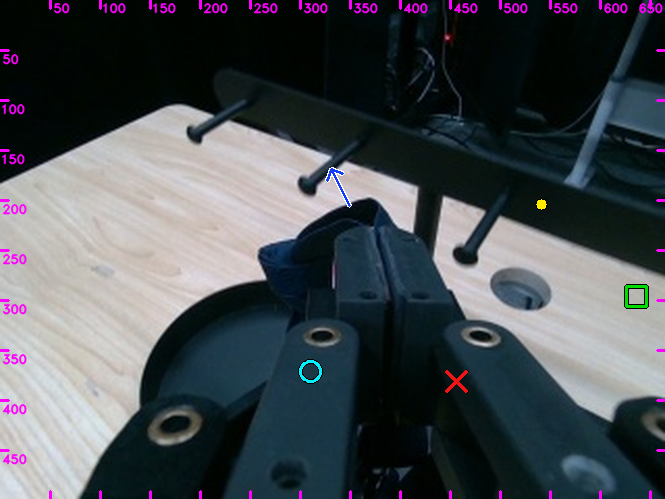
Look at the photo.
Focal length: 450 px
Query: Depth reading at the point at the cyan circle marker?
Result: 2.5 inches
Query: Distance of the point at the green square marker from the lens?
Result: 14.5 inches
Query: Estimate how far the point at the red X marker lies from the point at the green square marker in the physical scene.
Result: 15.1 inches
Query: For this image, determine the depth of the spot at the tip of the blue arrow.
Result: 7.2 inches
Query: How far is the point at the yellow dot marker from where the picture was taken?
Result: 6.6 inches
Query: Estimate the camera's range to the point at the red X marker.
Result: 2.6 inches
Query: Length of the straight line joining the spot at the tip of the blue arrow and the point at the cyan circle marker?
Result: 5.1 inches
